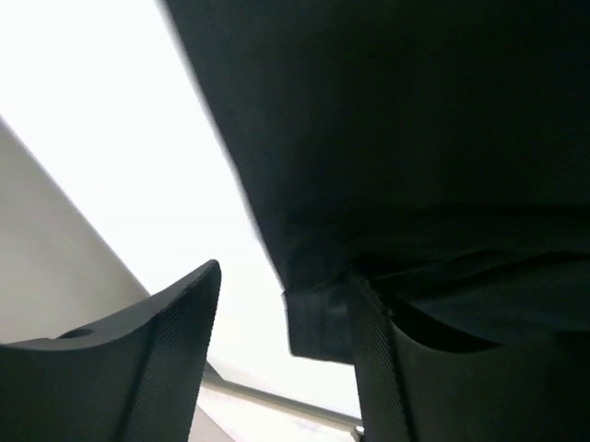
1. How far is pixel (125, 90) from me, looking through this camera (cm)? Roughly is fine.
14 centimetres
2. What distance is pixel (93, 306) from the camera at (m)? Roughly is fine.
0.28 metres
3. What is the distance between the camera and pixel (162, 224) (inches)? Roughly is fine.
8 inches
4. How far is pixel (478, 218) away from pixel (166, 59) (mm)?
112 millimetres
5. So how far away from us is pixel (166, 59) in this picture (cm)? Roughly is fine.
12 centimetres
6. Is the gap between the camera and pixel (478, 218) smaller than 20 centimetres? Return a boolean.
True
